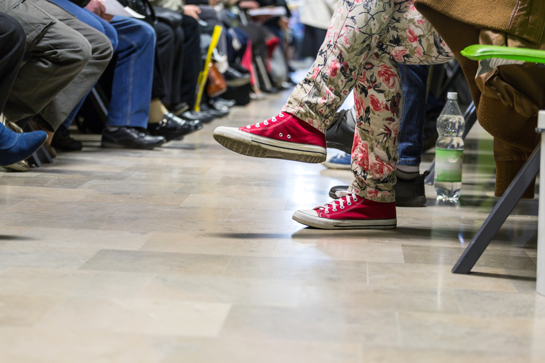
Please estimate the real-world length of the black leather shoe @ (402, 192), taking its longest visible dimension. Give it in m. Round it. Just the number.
0.3
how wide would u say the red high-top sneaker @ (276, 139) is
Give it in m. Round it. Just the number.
0.1
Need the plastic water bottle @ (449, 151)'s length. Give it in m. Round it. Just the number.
0.3
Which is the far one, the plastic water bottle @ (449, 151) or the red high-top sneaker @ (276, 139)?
plastic water bottle
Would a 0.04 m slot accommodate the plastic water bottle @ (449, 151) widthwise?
no
